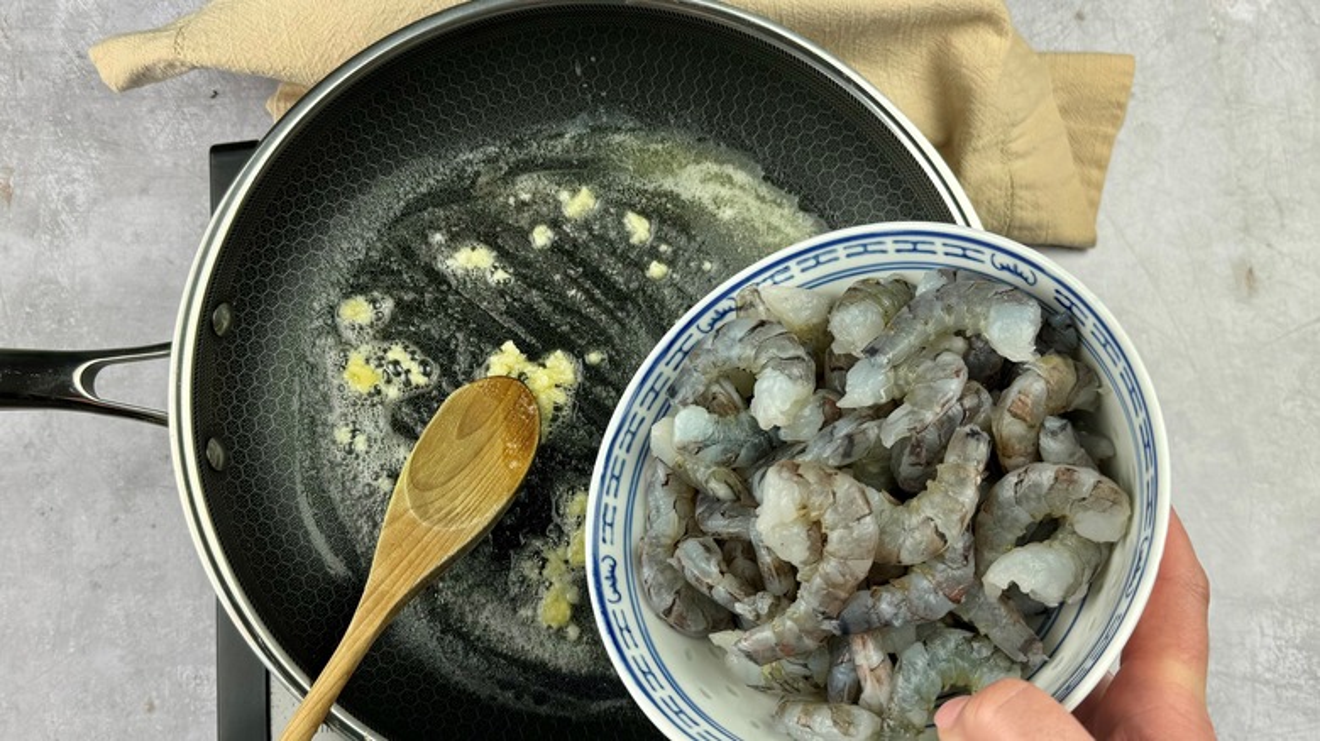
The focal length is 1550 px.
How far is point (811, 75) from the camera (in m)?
0.566
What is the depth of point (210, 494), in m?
0.557
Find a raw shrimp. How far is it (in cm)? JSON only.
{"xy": [816, 550], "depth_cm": 42.4}
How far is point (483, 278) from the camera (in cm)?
58.6
